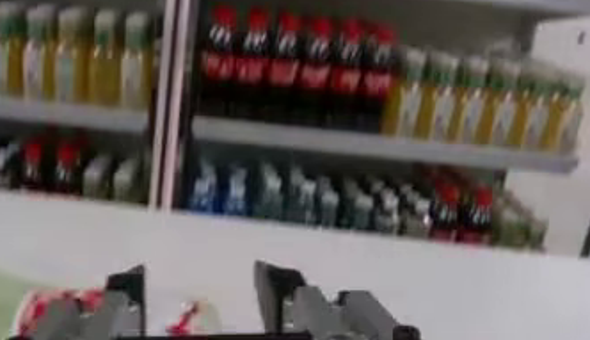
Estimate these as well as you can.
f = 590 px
The point at (43, 11) and the point at (491, 321): which of them is farther from the lens?
(A) the point at (43, 11)
(B) the point at (491, 321)
=> A
Report the point-to-point distance between the point at (207, 171) and the point at (534, 31).
(A) 97 cm
(B) 54 cm
(C) 316 cm
(D) 175 cm
=> A
please estimate depth for the point at (525, 228)
(A) 249 cm
(B) 84 cm
(C) 48 cm
(D) 144 cm
=> D
Camera distance of the point at (534, 31)?
(A) 240 cm
(B) 170 cm
=> B
What's the distance between the point at (160, 170) and the point at (137, 34)?
(A) 30 cm
(B) 67 cm
(C) 14 cm
=> A
the camera and the point at (160, 170) more than 60 cm apart?
(A) No
(B) Yes
=> B
